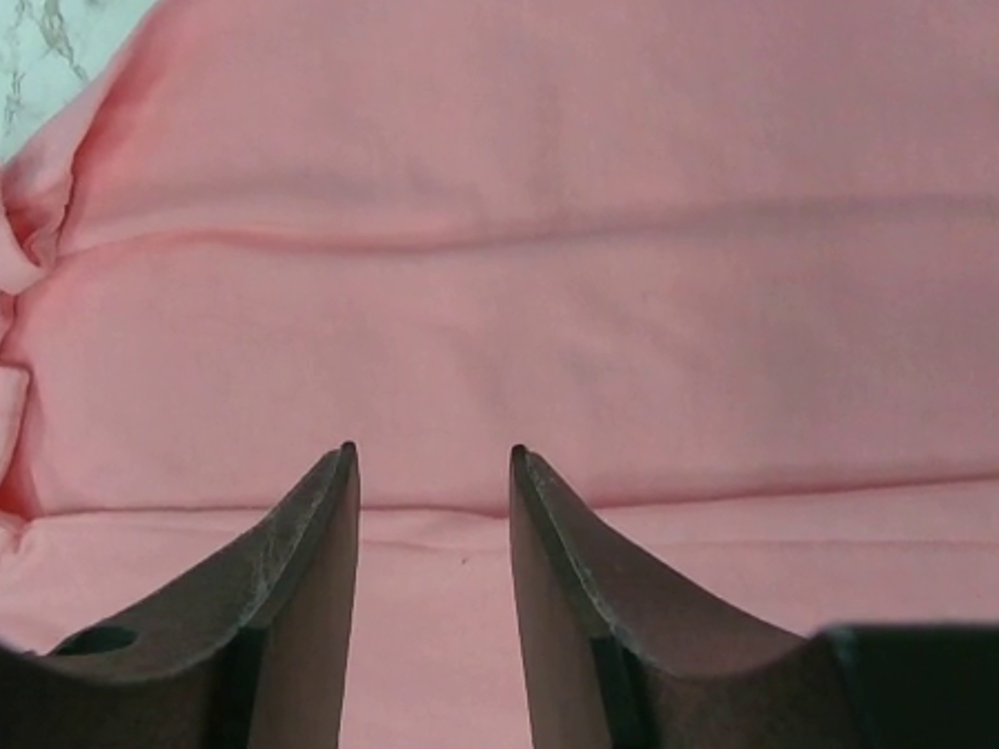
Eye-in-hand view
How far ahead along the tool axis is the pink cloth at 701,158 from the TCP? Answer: 9.7 centimeters
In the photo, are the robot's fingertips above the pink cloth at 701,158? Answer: no
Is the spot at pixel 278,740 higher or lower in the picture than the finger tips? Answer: lower
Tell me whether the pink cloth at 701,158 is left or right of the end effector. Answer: right
